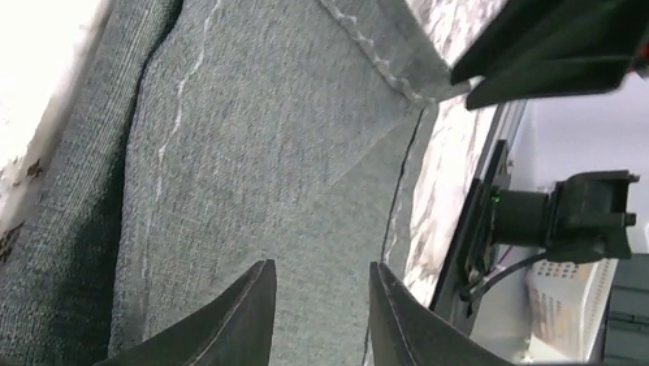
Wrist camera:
Q: sideways move needed to align with the grey cloth seen at (251, 129)?
A: Left by 3.1 cm
Q: how far ahead of the gripper tips is the grey cloth seen at (251, 129) along its axis
A: ~7.6 cm
